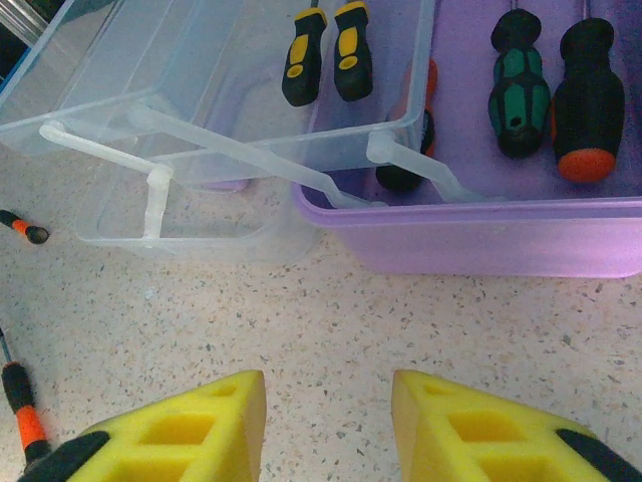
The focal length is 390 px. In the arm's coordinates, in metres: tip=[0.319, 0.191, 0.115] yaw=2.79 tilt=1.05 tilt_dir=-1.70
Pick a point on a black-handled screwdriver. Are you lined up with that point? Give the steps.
Black-handled screwdriver: pixel (587, 123)
Going straight down, the gripper lands at: (412, 434)
Offset right in the image ≈ 0.101 m
Offset up in the image ≈ 0.121 m
Image right, in the arm's axes = (cos(yaw), sin(yaw)) = (cos(2.79), sin(2.79)) = (-0.939, 0.344)
Image up, in the arm's axes = (-sin(yaw), cos(yaw)) = (-0.344, -0.939)
Move = offset right × image right + offset up × image up = 0.101 × (-0.939, 0.344) + 0.121 × (-0.344, -0.939) = (-0.136, -0.079) m
Target = tip + move = (0.319, 0.191) + (-0.136, -0.079) = (0.183, 0.112) m
Distance to move = √((-0.136)² + (-0.079)²) = 0.157 m
Lined up (within 0.02 m)? 0.157 ≥ 0.02, so no
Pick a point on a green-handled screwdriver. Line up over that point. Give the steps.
Green-handled screwdriver: pixel (520, 95)
Going straight down, the gripper lands at: (412, 434)
Offset right in the image ≈ 0.080 m
Offset up in the image ≈ 0.149 m
Image right, in the arm's axes = (cos(yaw), sin(yaw)) = (cos(2.79), sin(2.79)) = (-0.939, 0.344)
Image up, in the arm's axes = (-sin(yaw), cos(yaw)) = (-0.344, -0.939)
Move = offset right × image right + offset up × image up = 0.080 × (-0.939, 0.344) + 0.149 × (-0.344, -0.939) = (-0.126, -0.112) m
Target = tip + move = (0.319, 0.191) + (-0.126, -0.112) = (0.193, 0.079) m
Distance to move = √((-0.126)² + (-0.112)²) = 0.169 m
Lined up already (within 0.02 m)? 0.169 ≥ 0.02, so no
